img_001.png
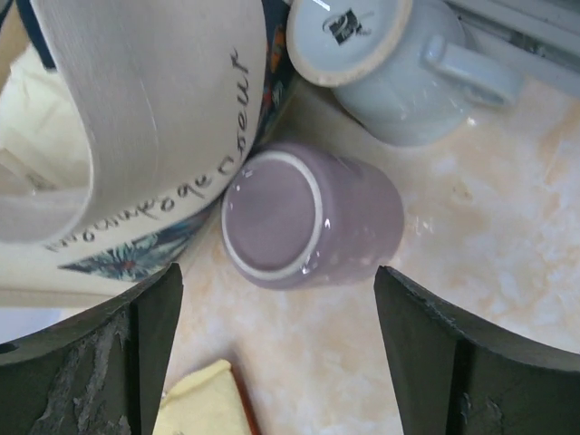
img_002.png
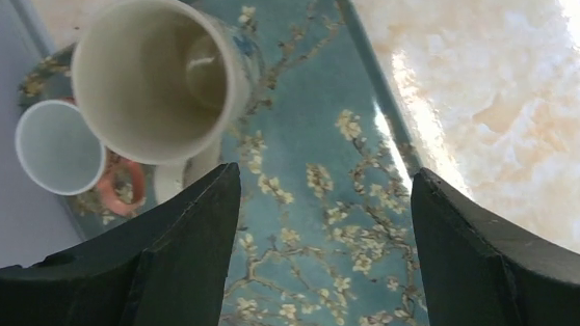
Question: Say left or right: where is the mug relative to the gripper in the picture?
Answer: Left

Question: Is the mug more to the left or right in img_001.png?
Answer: Right

